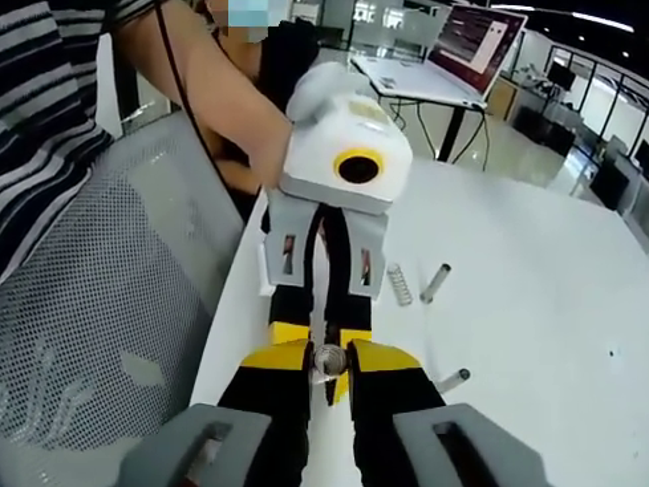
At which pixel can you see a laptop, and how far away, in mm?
(467,51), 528 mm

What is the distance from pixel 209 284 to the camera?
11.59 inches

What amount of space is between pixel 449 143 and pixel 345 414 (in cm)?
90.2

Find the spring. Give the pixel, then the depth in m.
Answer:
(331, 357), 0.123 m

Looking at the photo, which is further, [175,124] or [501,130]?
[501,130]

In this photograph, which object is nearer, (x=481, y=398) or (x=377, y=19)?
(x=481, y=398)

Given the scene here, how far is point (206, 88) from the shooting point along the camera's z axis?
0.214 meters

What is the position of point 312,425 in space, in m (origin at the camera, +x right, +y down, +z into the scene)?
(-0.009, 0.155, 0.204)

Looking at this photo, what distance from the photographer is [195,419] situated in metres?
0.052

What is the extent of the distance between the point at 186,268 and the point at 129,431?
177 mm

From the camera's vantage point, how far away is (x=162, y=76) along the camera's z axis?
213 mm

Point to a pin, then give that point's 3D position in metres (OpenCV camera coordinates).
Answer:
[434,284], at (0.122, 0.046, 0.294)

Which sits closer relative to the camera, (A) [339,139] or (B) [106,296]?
(A) [339,139]

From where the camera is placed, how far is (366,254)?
19.3cm

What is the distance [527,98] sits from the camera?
3.157m

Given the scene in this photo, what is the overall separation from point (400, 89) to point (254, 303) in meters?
0.478

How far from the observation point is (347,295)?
17.9 cm

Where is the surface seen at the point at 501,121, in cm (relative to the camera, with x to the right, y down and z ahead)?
(291.2, -195.6, 363.8)

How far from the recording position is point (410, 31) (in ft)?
12.199

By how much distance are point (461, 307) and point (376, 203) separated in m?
0.213
